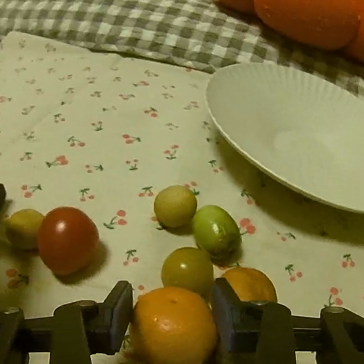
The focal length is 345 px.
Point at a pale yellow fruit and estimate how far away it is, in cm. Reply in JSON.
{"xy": [174, 205], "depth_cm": 21.1}
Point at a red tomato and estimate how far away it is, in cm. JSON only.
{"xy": [67, 239], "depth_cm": 17.8}
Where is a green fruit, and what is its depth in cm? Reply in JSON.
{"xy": [216, 231], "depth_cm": 20.1}
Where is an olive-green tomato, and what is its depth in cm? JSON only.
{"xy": [187, 270], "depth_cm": 16.4}
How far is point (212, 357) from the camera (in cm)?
15.8
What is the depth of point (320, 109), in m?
0.330
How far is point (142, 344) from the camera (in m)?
0.127
